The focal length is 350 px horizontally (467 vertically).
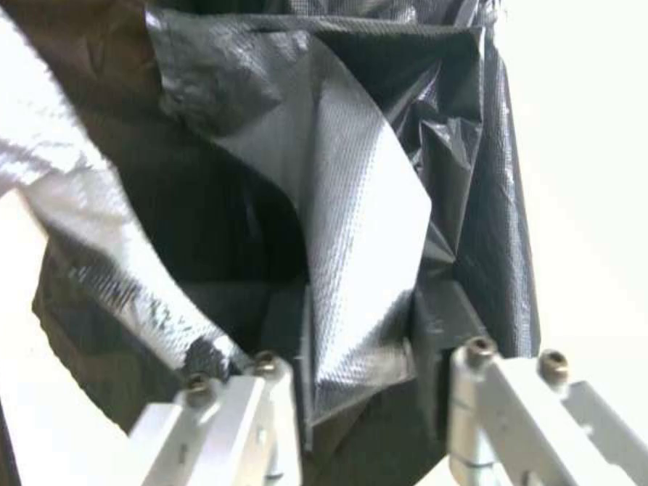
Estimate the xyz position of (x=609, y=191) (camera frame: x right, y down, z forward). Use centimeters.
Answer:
(15.2, -2.0, 18.5)

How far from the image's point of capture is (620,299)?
18.4 centimetres

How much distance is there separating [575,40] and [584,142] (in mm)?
42

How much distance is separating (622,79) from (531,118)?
42 millimetres

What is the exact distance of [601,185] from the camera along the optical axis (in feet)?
0.612

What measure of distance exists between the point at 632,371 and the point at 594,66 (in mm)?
123

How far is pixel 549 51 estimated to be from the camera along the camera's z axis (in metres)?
0.197

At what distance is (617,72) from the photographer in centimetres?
18.2

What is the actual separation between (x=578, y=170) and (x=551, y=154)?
0.015 meters

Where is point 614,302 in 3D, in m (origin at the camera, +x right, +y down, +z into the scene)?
(0.156, 0.024, 0.185)

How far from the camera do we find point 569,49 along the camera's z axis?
0.192 m

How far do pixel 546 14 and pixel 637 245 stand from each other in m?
0.106

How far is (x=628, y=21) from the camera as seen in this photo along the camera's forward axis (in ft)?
0.587

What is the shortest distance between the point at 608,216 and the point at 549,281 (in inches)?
1.50

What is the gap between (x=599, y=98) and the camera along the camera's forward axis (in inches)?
7.32

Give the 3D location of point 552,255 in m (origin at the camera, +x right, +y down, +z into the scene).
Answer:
(0.131, 0.005, 0.199)

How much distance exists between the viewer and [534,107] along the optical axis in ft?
0.660

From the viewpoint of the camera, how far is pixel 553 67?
19.6 centimetres
